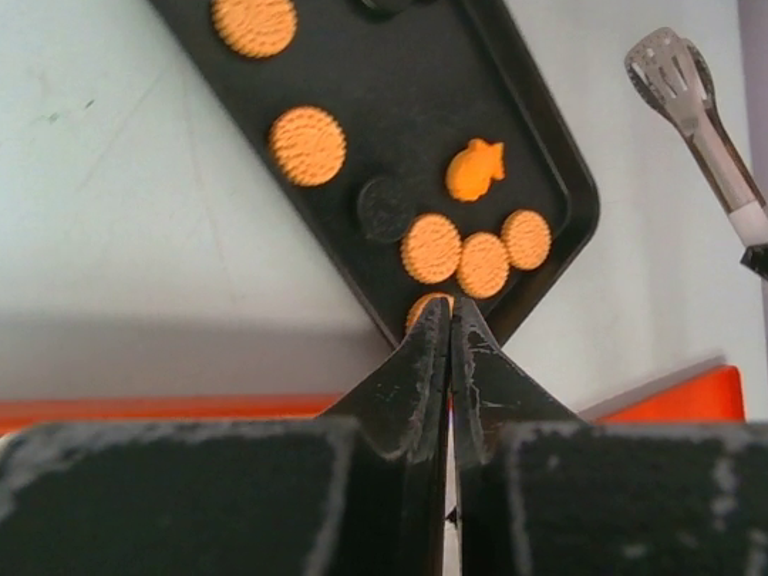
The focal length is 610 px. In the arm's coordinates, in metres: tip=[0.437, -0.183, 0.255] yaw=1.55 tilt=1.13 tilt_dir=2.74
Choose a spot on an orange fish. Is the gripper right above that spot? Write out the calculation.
Orange fish: at (477, 167)
Where the gripper would land: (182, 309)
Error right in the image ≈ 0.197 m
Error up in the image ≈ 0.105 m
Image right, in the arm's axes = (cos(yaw), sin(yaw)) = (cos(1.55), sin(1.55)) = (0.021, 1.000)
Image up, in the arm's axes = (-sin(yaw), cos(yaw)) = (-1.000, 0.021)
Move = error right · image right + error up · image up = 0.197 · (0.021, 1.000) + 0.105 · (-1.000, 0.021) = (-0.101, 0.199) m
Target = tip + move = (0.437, -0.183) + (-0.101, 0.199) = (0.336, 0.016) m
Length of the move = √((-0.101)² + 0.199²) = 0.223 m
Lined up (within 0.02 m)? 0.223 ≥ 0.02, so no
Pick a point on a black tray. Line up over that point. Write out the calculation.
Black tray: at (425, 81)
Where the gripper would land: (182, 309)
Error right in the image ≈ 0.160 m
Error up in the image ≈ 0.166 m
Image right, in the arm's axes = (cos(yaw), sin(yaw)) = (cos(1.55), sin(1.55)) = (0.021, 1.000)
Image up, in the arm's axes = (-sin(yaw), cos(yaw)) = (-1.000, 0.021)
Move = error right · image right + error up · image up = 0.160 · (0.021, 1.000) + 0.166 · (-1.000, 0.021) = (-0.163, 0.163) m
Target = tip + move = (0.437, -0.183) + (-0.163, 0.163) = (0.274, -0.020) m
Length of the move = √((-0.163)² + 0.163²) = 0.231 m
Lined up to begin with (within 0.02 m)? 0.231 ≥ 0.02, so no
